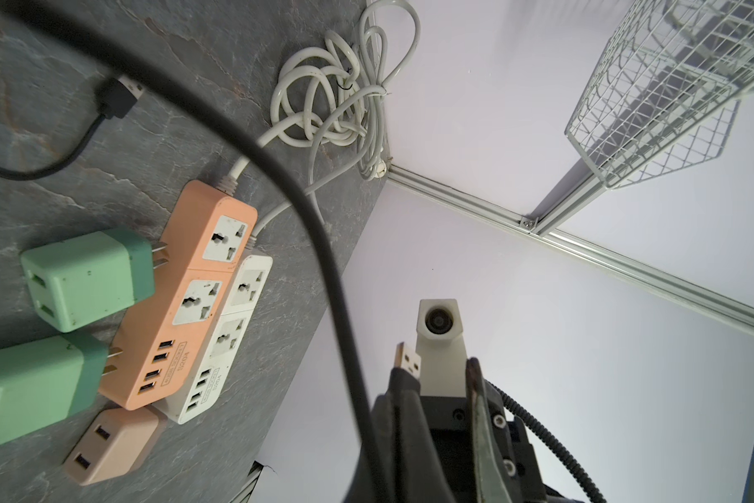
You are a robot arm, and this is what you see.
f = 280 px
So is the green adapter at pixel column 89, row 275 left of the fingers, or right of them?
For the green adapter at pixel column 89, row 275, it's left.
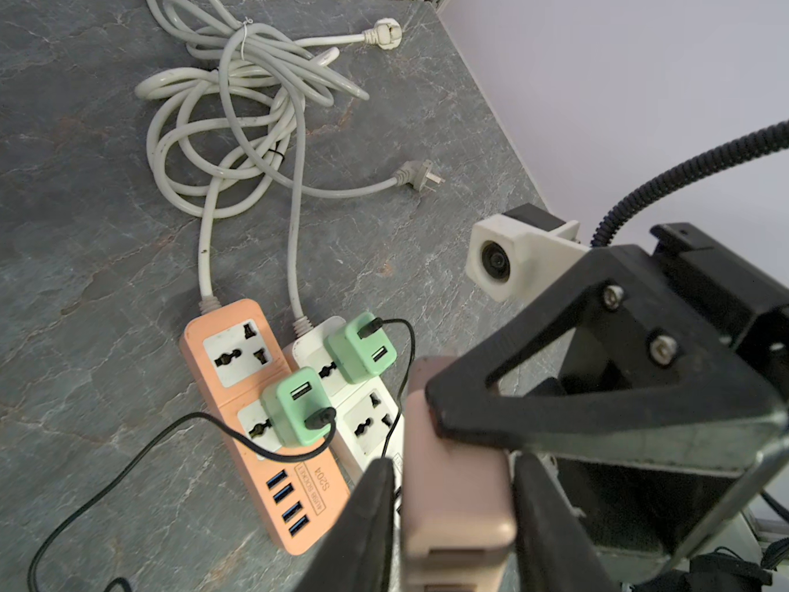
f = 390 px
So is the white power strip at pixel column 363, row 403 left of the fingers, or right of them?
For the white power strip at pixel column 363, row 403, it's left.
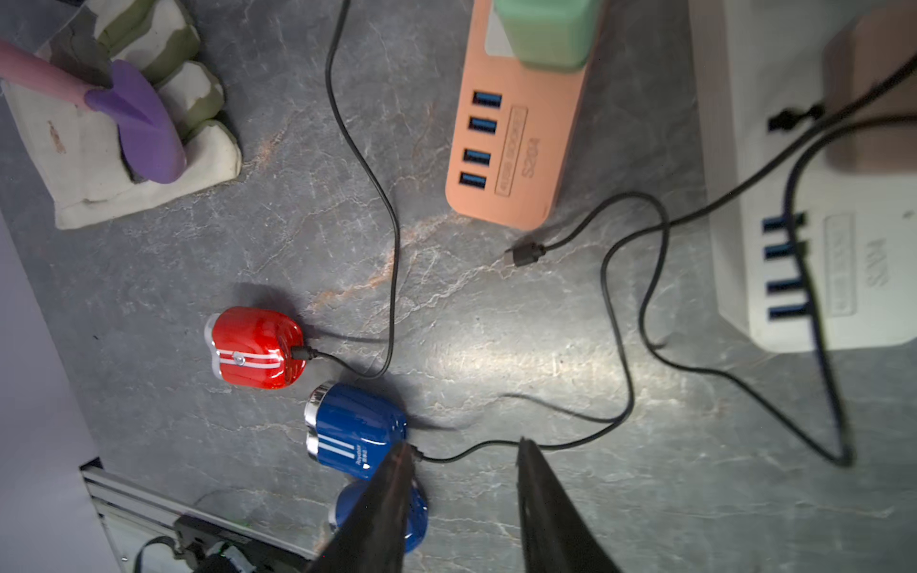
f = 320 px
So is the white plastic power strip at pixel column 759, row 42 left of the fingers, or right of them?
For the white plastic power strip at pixel column 759, row 42, it's right.
